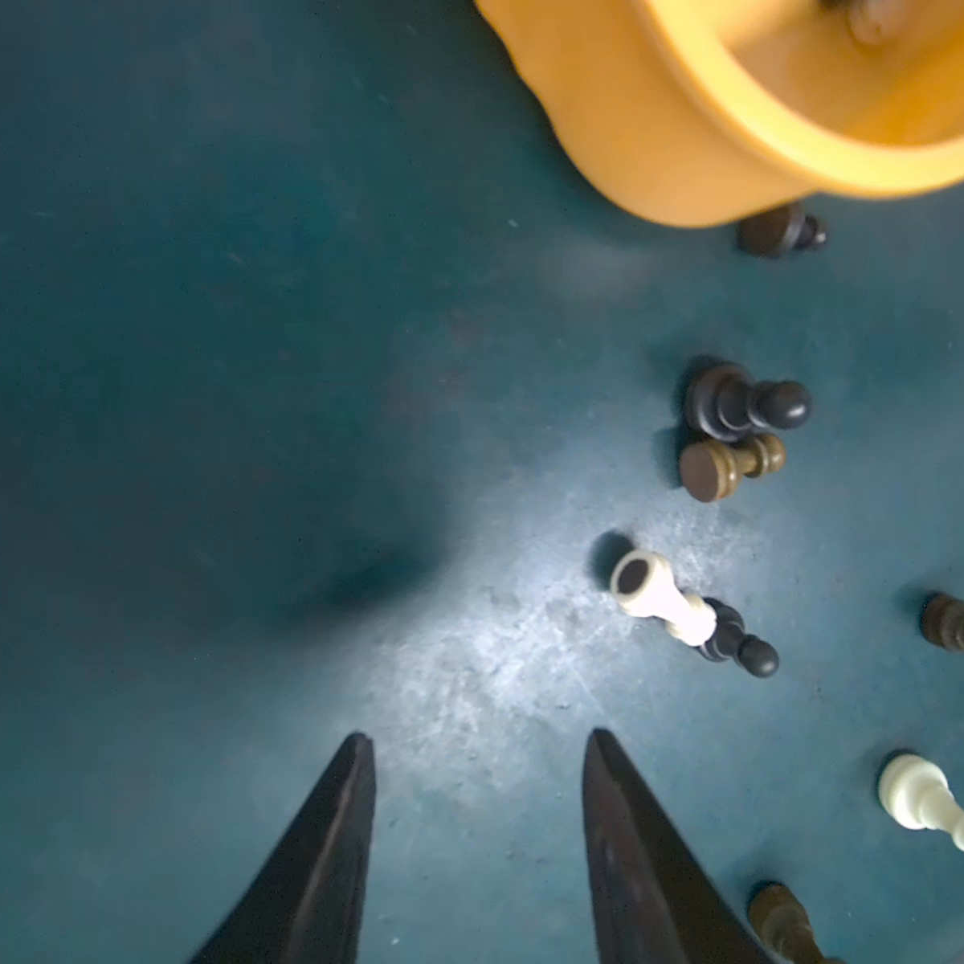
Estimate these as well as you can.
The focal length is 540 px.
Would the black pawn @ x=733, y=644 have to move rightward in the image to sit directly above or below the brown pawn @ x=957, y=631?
Yes
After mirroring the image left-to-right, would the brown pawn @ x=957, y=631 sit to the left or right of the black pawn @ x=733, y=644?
Left
